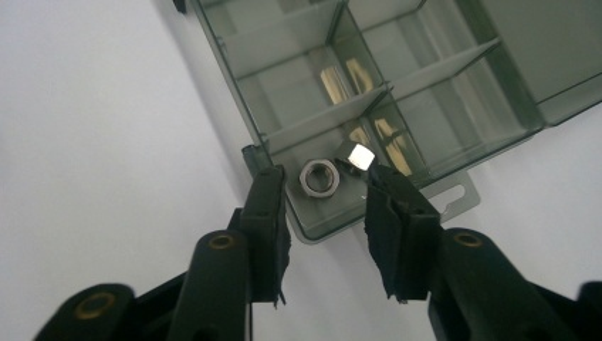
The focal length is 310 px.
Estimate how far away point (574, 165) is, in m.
0.197
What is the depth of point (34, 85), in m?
0.168
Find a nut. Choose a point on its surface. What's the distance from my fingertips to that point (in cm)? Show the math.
Where the fingertips would meet: pixel (324, 188), depth ≈ 11.2 cm
Nut: pixel (318, 176), depth ≈ 17.5 cm
Ahead = object depth − fingertip depth = 17.5 − 11.2 = 6.3 cm
Right of the fingertips ≈ 0.2 cm
Down from the fingertips ≈ -0.3 cm
Distance = √(ahead² + right² + down²) = √(6.3² + 0.2² + (-0.3)²) = 6.3 cm
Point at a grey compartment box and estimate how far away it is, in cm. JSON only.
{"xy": [504, 53], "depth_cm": 15.4}
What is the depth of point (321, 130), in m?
0.170
